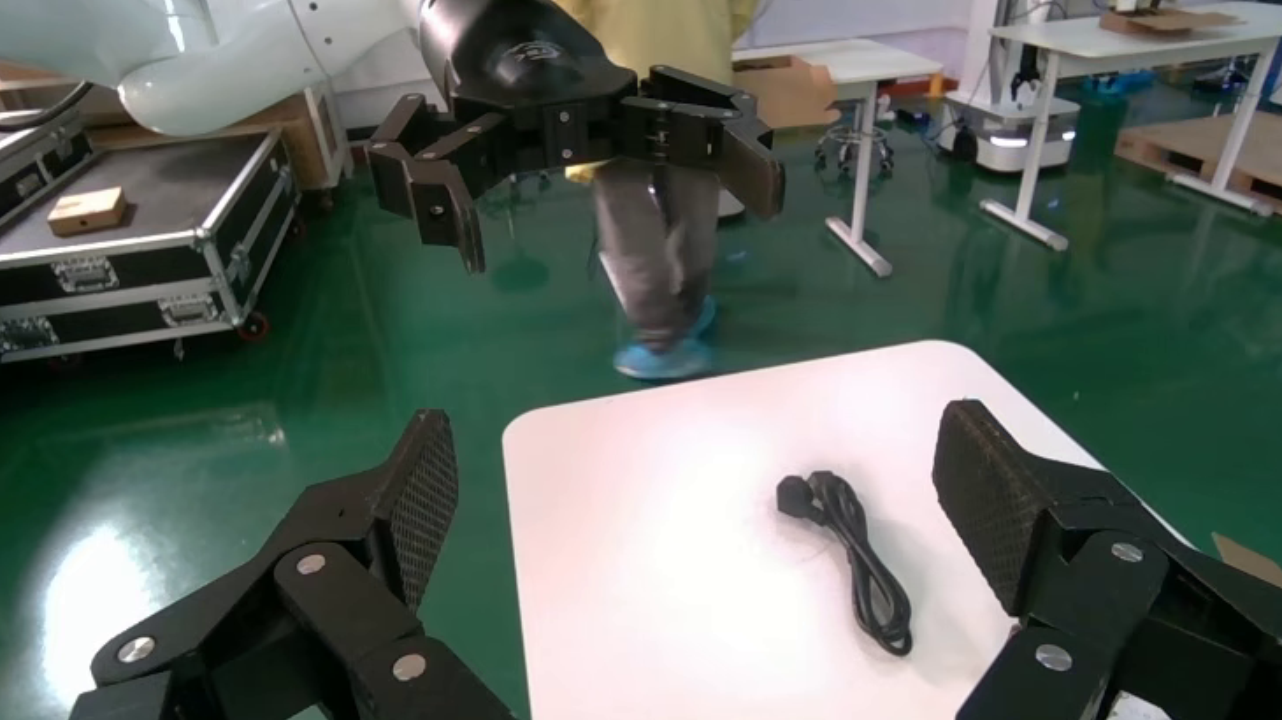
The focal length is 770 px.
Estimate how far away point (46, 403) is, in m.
2.251
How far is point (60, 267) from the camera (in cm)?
208.1
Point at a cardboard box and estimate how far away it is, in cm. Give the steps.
Position in the image: (1154, 23)
Edges: (1100, 22), (1237, 22)
Size in pixels = 1237 − 1100 = 137 px
Physical size ≈ 46.8 cm
Distance from the camera = focal length × physical size ÷ size in pixels = 770 × 46.8 ÷ 137 = 263.0 cm
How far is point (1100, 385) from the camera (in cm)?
204.9
